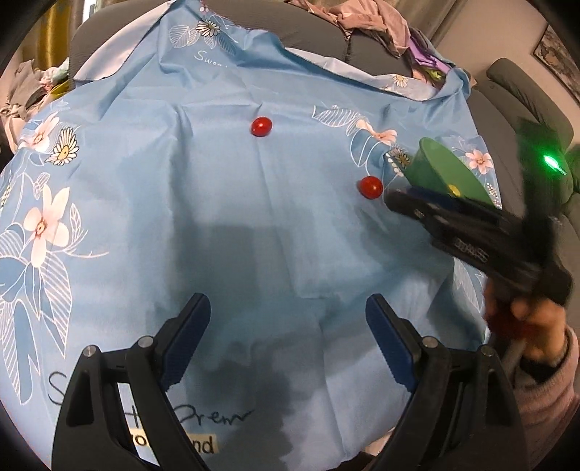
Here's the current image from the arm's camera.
In this image, the depth of the spot at pixel (301, 216) is roughly 21.8 centimetres.
Given the spot at pixel (323, 295) and the spot at pixel (397, 368), the farther one from the lens is the spot at pixel (323, 295).
Seen from the camera, the spot at pixel (298, 415) lies further off than the spot at pixel (185, 333) by about 3.1 centimetres.
Along the camera's viewing axis, the spot at pixel (187, 139) is 21.9 centimetres out.
The distance from the camera to the spot at pixel (376, 338) is 9.4 centimetres.
